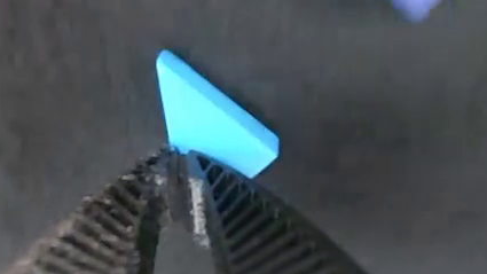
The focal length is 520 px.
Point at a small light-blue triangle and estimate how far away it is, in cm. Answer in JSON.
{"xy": [211, 118], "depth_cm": 11.9}
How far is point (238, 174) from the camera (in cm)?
11.8
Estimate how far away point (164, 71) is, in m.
0.114
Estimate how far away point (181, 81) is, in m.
0.115
